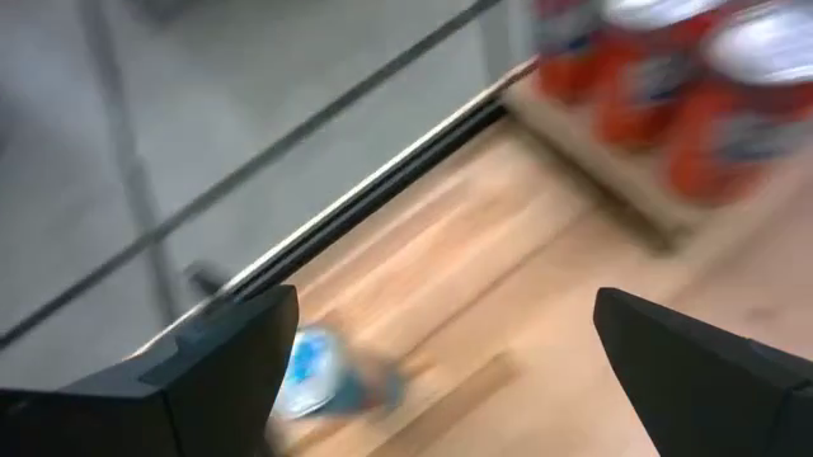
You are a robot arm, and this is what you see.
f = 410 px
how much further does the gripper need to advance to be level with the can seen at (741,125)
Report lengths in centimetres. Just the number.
12.7
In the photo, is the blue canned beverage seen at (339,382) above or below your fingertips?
Below.
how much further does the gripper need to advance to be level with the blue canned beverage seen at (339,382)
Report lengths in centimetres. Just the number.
9.0
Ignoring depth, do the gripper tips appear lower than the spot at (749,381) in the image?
No.
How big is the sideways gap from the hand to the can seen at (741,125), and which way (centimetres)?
16.5 to the right
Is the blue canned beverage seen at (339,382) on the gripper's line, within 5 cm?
No.
